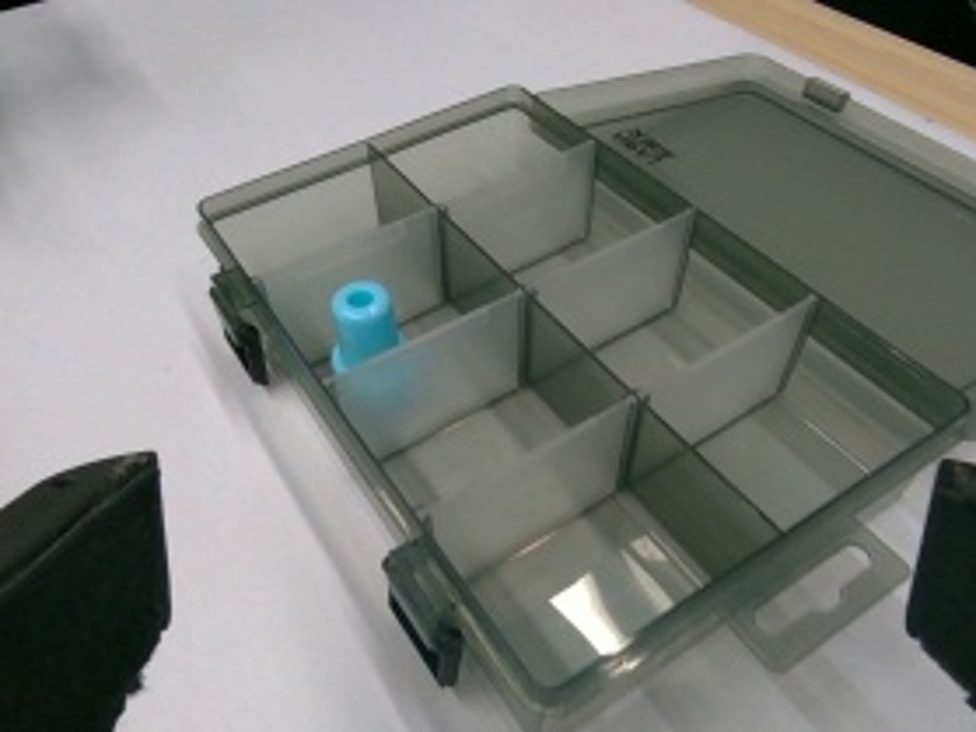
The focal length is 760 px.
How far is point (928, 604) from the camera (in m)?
0.08
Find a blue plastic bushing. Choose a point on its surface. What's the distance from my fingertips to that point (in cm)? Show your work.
Where the fingertips would meet: pixel (520, 478), depth ≈ 11.2 cm
Blue plastic bushing: pixel (365, 327), depth ≈ 21.5 cm
Ahead = object depth − fingertip depth = 21.5 − 11.2 = 10.3 cm
Right of the fingertips ≈ -3.5 cm
Down from the fingertips ≈ -3.5 cm
Distance = √(ahead² + right² + down²) = √(10.3² + (-3.5)² + (-3.5)²) = 11.4 cm
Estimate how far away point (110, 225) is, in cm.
31.3
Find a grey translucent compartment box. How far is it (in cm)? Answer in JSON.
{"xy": [841, 257], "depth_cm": 27.0}
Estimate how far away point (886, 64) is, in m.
0.36
